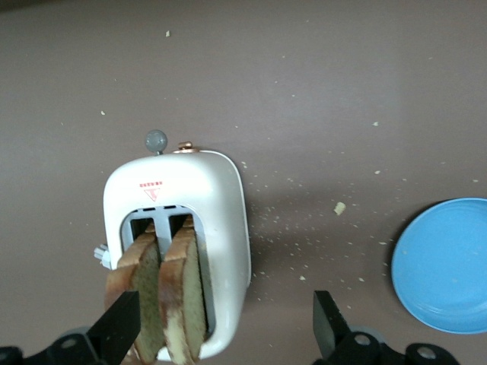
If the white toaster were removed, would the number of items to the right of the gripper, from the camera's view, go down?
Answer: No
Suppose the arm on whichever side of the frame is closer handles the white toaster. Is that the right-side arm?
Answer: No
